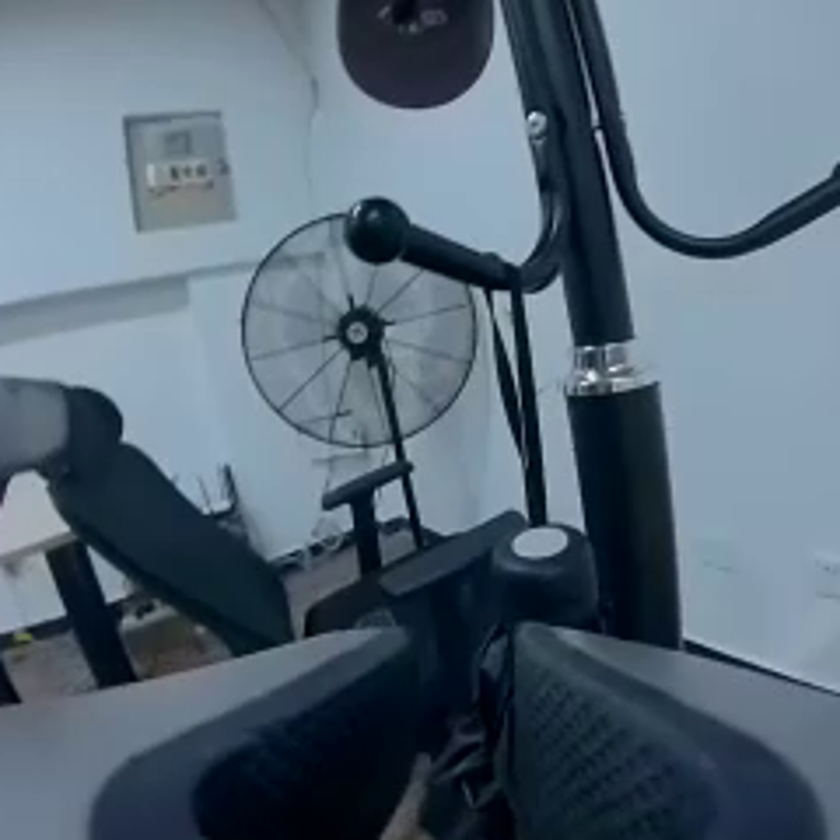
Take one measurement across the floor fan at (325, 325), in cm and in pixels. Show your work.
True span ≈ 82.3 cm
Edges: (253, 283), (452, 400)
Span in the image = √((452 − 253)² + (400 − 283)²) = 231 px
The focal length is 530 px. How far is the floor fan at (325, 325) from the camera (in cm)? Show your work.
Depth = focal length × true span / span in the image = 530 × 82.3 / 231 = 188.8 cm
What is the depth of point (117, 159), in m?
2.105
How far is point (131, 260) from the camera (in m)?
2.154
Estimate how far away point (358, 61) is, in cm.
40.0
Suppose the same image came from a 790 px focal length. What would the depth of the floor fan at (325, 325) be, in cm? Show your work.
Depth = focal length × true span / span in the image = 790 × 82.3 / 231 = 281.5 cm
